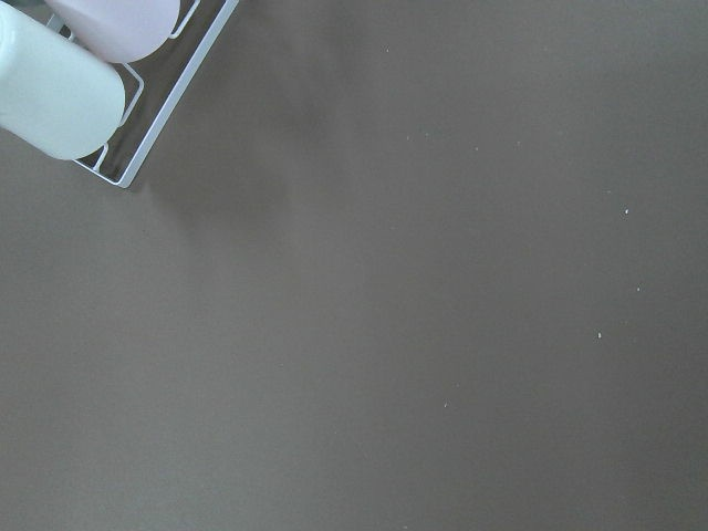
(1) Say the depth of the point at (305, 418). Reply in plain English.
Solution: The distance between the lens and the point at (305, 418) is 0.413 metres.
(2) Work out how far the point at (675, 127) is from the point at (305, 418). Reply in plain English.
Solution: The 3D distance between the point at (675, 127) and the point at (305, 418) comes to 0.368 metres.
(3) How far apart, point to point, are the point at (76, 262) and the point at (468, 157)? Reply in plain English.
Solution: The 3D distance between the point at (76, 262) and the point at (468, 157) comes to 0.338 metres.
